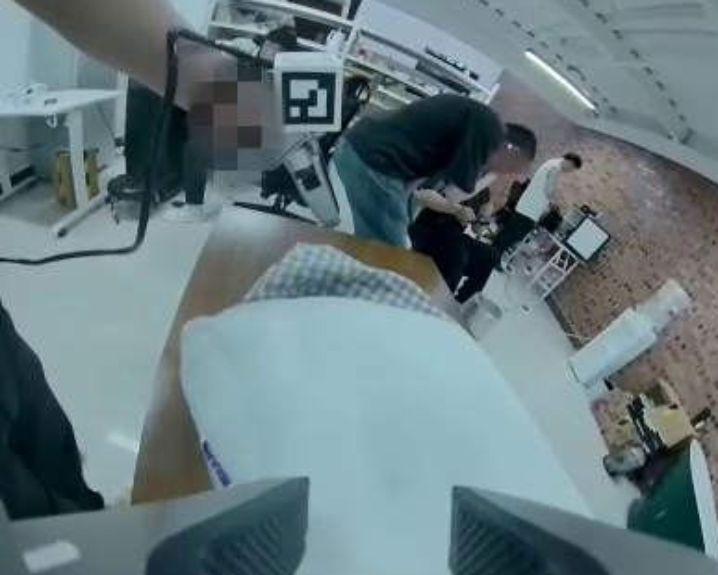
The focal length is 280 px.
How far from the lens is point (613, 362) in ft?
6.335

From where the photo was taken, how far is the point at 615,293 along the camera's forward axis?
7.997 ft

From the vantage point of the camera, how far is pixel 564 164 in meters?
2.783

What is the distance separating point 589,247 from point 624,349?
142.6 centimetres

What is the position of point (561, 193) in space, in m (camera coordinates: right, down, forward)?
(3.019, -1.549, 3.700)

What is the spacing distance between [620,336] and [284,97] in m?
2.990

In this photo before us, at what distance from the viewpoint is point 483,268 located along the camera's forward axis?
2033mm

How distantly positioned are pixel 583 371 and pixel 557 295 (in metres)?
1.360

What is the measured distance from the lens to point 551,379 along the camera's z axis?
201.0 centimetres

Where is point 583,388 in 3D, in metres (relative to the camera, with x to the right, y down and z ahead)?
(2.162, 0.900, 2.112)

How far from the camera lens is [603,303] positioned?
2536 mm

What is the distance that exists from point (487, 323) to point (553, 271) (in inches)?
85.28

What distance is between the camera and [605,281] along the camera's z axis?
8.555 feet

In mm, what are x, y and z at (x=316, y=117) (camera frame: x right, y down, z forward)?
(-39, -151, 240)

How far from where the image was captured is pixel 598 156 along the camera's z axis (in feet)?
10.395

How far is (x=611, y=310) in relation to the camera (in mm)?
2414

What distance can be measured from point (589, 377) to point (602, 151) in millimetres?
3315

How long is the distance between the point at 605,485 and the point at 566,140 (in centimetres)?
497.1
